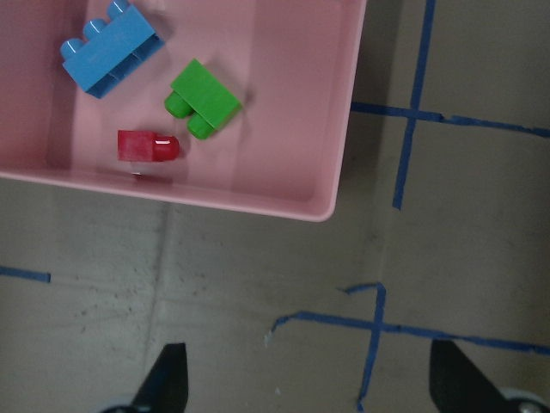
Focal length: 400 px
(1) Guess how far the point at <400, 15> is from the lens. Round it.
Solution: Estimated at 0.43 m.
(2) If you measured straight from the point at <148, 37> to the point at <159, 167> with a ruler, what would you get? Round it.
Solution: Roughly 0.13 m.
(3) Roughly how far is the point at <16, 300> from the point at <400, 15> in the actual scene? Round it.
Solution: Approximately 0.53 m.
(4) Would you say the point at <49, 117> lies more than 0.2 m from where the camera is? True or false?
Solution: True
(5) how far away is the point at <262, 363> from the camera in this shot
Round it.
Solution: About 0.46 m from the camera.
